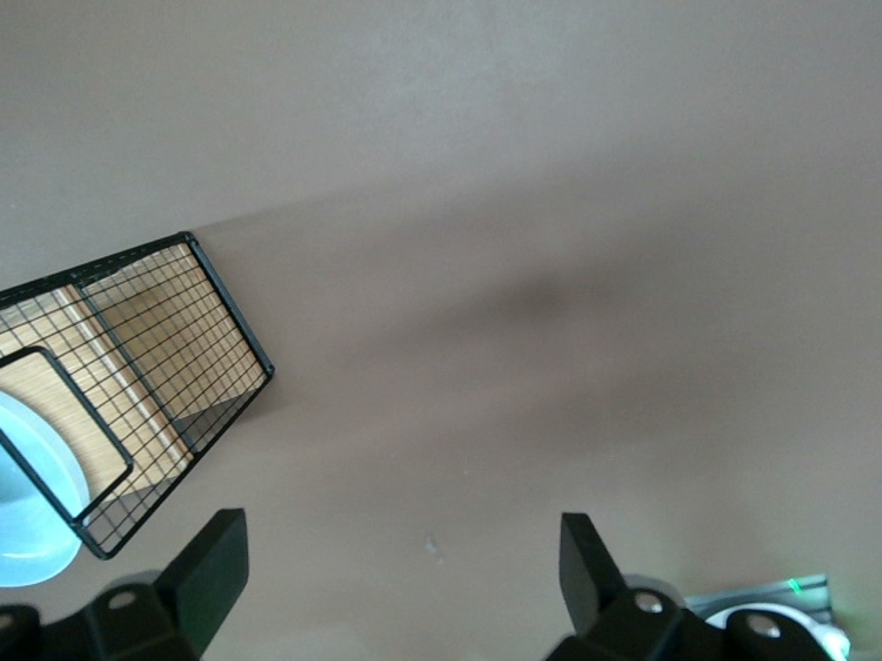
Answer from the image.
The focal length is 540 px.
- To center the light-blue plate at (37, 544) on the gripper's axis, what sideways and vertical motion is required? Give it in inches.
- The offset is 11.9 inches left and 5.2 inches down.
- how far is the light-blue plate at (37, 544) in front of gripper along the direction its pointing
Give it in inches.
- About 9.2 inches.
